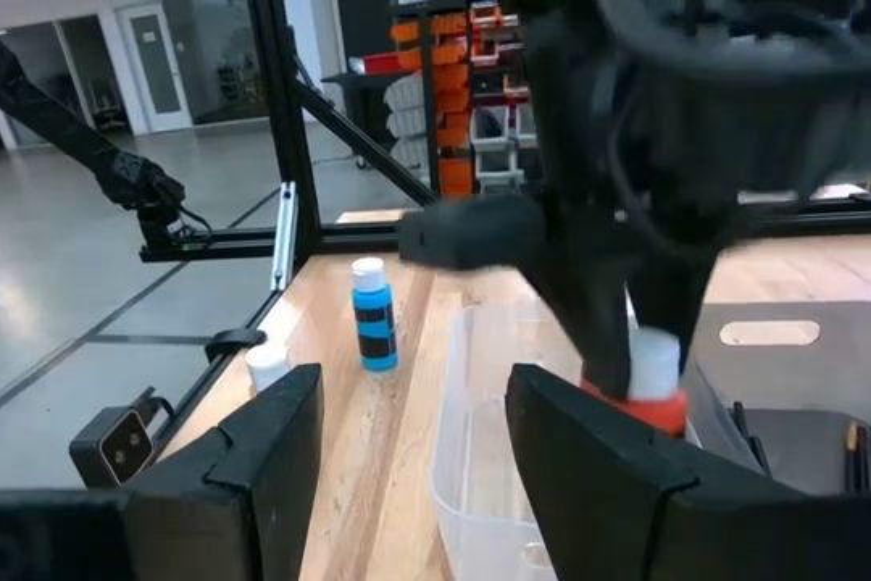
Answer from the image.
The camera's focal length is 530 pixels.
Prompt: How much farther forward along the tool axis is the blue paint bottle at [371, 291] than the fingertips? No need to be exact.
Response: Estimated 33 centimeters.

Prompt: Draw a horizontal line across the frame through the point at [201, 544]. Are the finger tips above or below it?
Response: In the frame, the finger tips are above the point at [201, 544].

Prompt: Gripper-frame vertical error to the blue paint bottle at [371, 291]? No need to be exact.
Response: It's 10 centimeters down in the gripper's frame.

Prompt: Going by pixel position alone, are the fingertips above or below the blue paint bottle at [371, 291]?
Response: In the image, the fingertips are below the blue paint bottle at [371, 291].

